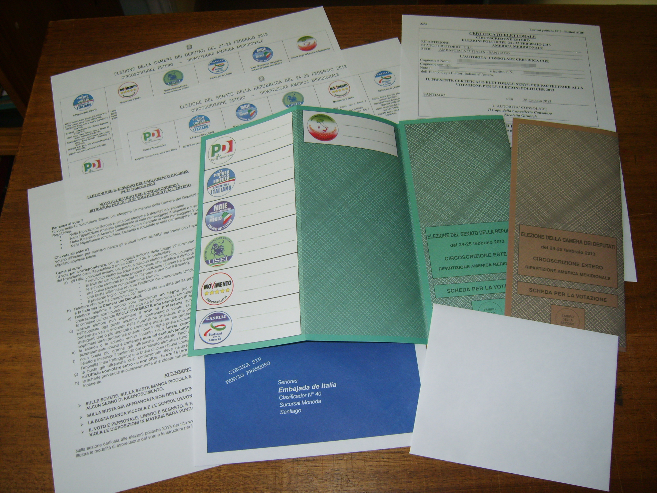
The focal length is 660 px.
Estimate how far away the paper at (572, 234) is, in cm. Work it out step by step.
Edges: (565, 124), (565, 325)
Real size ~ 18.1 cm
Apparent size = 325 - 124 = 201 px
Distance = focal length * real size / apparent size = 660 * 18.1 / 201 = 59.4 cm
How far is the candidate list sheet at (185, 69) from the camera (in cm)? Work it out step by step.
Edges: (57, 128), (339, 49)
Real size ~ 29.4 cm
Apparent size = sqrt((339 - 57)**2 + (128 - 49)**2) = 293 px
Distance = focal length * real size / apparent size = 660 * 29.4 / 293 = 66.2 cm
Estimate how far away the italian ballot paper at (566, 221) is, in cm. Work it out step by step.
Edges: (566, 124), (566, 326)
Real size ~ 18.1 cm
Apparent size = 326 - 124 = 202 px
Distance = focal length * real size / apparent size = 660 * 18.1 / 202 = 59.1 cm
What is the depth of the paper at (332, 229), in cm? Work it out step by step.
Edges: (199, 229), (509, 229)
Real size ~ 27.5 cm
Apparent size = 509 - 199 = 310 px
Distance = focal length * real size / apparent size = 660 * 27.5 / 310 = 58.5 cm
